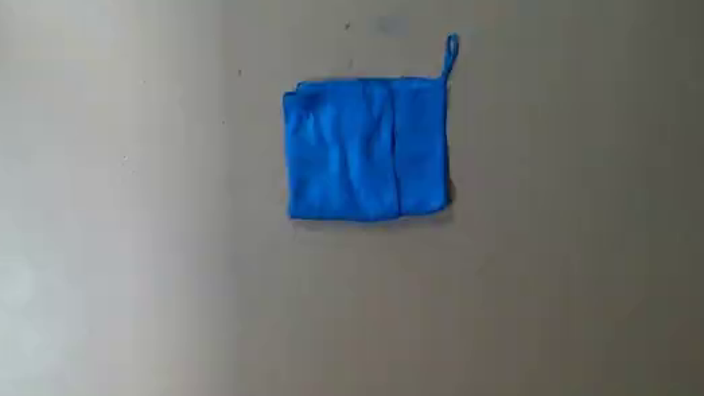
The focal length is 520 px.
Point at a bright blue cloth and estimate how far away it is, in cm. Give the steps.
Location: (365, 139)
Opposite edges: (286, 127), (444, 127)
Apparent size = 444 - 286 = 158 px
Real size: about 16.9 cm
Depth = focal length * real size / apparent size = 520 * 16.9 / 158 = 55.6 cm
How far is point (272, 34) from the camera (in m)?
0.546
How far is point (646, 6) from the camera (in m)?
0.530
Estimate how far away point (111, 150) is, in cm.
57.1
